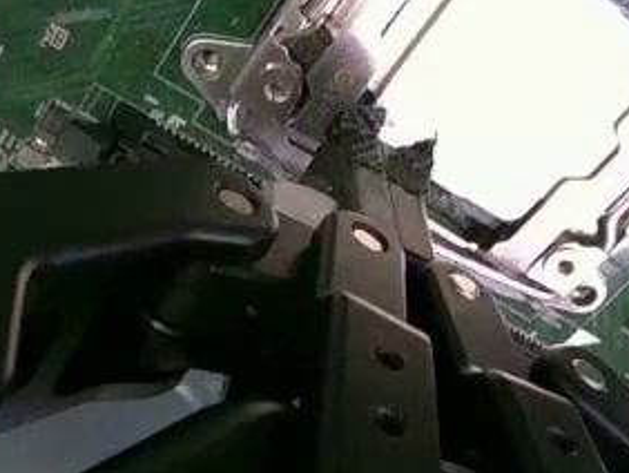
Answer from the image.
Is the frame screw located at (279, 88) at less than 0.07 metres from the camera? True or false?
False.
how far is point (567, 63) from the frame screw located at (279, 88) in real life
0.051 metres.
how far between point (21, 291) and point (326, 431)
0.031 metres.
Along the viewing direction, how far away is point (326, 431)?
0.077 metres.
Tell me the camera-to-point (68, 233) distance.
0.092 metres.
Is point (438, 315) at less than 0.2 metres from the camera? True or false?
True.
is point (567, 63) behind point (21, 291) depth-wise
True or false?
True.
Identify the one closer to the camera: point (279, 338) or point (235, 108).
Point (279, 338).
